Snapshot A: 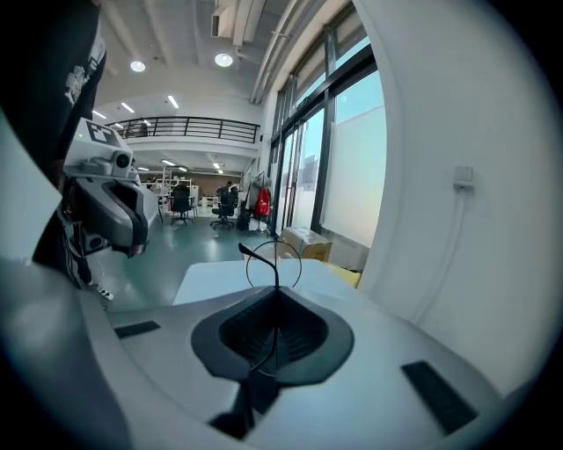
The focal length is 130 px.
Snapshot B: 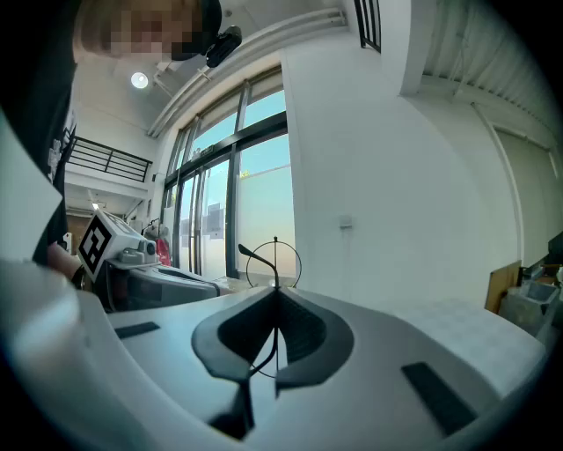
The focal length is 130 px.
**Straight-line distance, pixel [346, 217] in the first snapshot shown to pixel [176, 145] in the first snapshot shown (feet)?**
Approx. 17.8 ft

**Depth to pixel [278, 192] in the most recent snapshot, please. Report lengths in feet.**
Approx. 4.9 ft

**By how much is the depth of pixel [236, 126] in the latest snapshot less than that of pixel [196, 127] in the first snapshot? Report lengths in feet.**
5.0 ft

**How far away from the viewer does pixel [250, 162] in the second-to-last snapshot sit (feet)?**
Approx. 16.9 ft

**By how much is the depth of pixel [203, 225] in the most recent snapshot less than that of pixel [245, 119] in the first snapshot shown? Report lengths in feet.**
6.1 ft

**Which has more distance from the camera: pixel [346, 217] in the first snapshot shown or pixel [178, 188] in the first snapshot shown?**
Pixel [178, 188] in the first snapshot shown

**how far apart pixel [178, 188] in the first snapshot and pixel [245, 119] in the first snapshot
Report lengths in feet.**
Approx. 10.5 ft

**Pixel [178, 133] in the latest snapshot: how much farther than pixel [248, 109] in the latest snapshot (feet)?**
Approx. 3.3 ft

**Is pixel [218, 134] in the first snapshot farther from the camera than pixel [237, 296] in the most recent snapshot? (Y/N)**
Y

